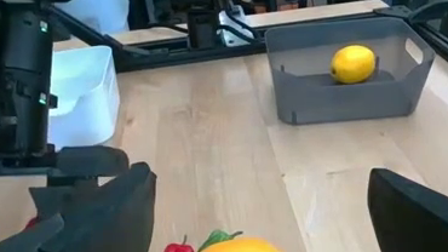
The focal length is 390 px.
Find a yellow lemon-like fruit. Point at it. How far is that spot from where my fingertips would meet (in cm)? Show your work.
Where the fingertips would meet: at (269, 180), depth: about 10.9 cm
Yellow lemon-like fruit: at (354, 62), depth: about 52.1 cm
Forward = object depth - fingertip depth = 52.1 - 10.9 = 41.2 cm
Right of the fingertips: about 15.2 cm
Down from the fingertips: about -8.7 cm
Distance = sqrt(forward^2 + right^2 + down^2) = sqrt(41.2^2 + 15.2^2 + (-8.7)^2) = 44.8 cm
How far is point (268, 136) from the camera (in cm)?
49.2
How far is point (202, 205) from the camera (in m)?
0.406
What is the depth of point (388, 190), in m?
0.096
